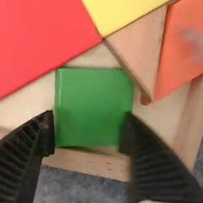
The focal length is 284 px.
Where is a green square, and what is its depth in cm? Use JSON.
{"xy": [93, 106], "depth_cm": 13.3}
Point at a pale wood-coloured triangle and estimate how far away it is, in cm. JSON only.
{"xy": [137, 54], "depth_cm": 13.1}
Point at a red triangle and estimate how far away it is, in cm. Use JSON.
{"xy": [27, 31], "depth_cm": 12.6}
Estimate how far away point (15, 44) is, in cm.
12.6
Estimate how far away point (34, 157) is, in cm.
10.2
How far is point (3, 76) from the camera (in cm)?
12.7
